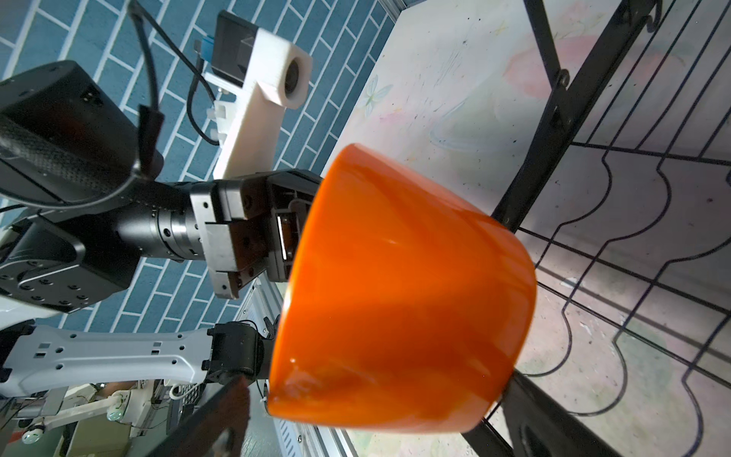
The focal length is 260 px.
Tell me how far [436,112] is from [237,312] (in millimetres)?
691

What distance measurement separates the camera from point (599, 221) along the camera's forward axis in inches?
9.13

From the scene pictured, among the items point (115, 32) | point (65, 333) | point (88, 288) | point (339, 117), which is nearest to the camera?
point (88, 288)

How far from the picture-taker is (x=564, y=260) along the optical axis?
24.1cm

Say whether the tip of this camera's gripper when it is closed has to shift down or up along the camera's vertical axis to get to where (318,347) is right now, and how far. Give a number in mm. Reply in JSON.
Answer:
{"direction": "up", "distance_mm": 23}

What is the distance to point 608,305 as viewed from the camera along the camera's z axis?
0.209 m

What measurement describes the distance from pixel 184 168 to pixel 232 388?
0.595 meters

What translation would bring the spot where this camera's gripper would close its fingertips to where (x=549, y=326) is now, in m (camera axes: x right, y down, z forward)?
(0.164, 0.025, 0.139)

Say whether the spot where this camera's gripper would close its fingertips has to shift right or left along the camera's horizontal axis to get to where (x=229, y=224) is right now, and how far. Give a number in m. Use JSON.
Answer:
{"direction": "left", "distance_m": 0.078}

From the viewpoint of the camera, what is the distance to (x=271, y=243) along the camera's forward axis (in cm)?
16.3

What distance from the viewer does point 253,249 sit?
157 millimetres

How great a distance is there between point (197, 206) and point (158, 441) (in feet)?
2.839

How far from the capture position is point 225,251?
0.145 metres

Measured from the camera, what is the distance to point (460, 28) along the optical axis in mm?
465

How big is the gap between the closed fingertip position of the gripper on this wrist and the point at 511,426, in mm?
49

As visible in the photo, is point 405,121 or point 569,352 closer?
point 569,352

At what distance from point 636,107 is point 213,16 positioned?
650 millimetres

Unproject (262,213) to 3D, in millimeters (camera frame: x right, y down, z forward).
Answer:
(-66, -13, 158)

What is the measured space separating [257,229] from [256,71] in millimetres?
83

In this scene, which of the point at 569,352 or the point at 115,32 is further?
the point at 115,32

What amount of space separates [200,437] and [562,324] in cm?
26.9

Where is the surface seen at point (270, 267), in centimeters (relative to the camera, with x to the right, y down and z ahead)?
(-6.6, 1.9, 17.0)

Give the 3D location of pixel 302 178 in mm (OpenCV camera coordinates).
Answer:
(-41, -33, 157)

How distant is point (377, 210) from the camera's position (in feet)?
0.246

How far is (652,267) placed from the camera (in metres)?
0.198

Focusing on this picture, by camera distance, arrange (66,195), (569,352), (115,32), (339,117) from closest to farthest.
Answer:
1. (66,195)
2. (569,352)
3. (115,32)
4. (339,117)

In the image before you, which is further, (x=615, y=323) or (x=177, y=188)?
(x=615, y=323)
